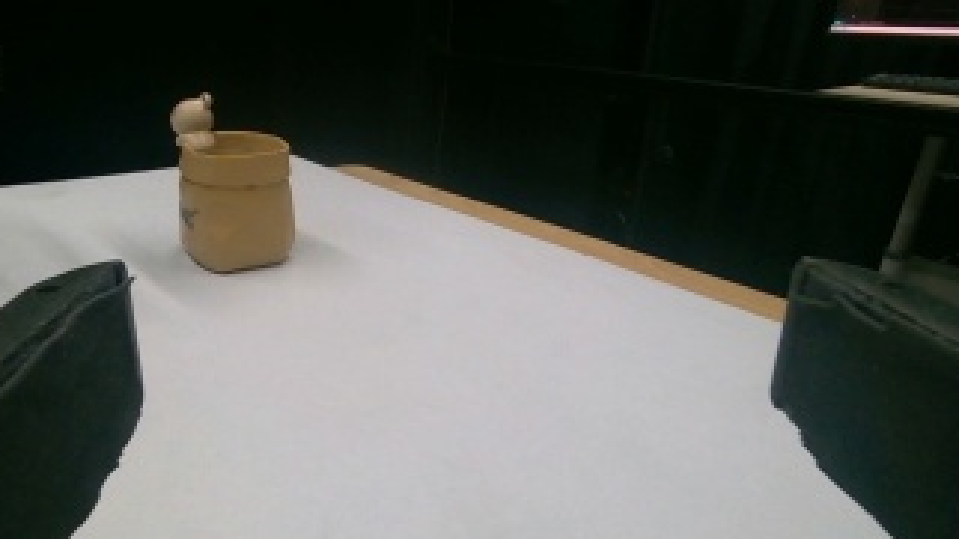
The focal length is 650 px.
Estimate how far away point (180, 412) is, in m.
0.270
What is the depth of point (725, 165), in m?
1.769
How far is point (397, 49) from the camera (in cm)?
139.3
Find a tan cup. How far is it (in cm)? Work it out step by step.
Position in the image: (236, 198)
Edge pixels: (179, 186), (289, 176)
Apparent span = sqrt((289 - 179)**2 + (186 - 176)**2) = 110 px
Real span ~ 6.8 cm
Depth = focal length * real span / apparent span = 650 * 6.8 / 110 = 40.2 cm
